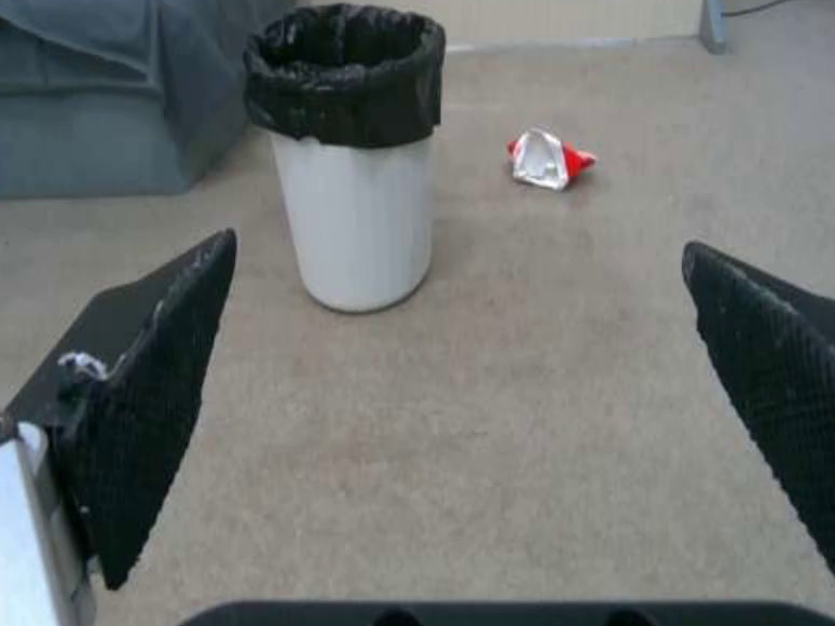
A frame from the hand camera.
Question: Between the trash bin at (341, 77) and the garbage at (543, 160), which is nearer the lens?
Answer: trash bin

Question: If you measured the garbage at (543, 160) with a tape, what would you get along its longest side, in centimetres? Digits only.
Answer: 12.7

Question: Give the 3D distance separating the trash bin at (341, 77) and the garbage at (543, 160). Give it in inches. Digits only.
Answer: 18.6

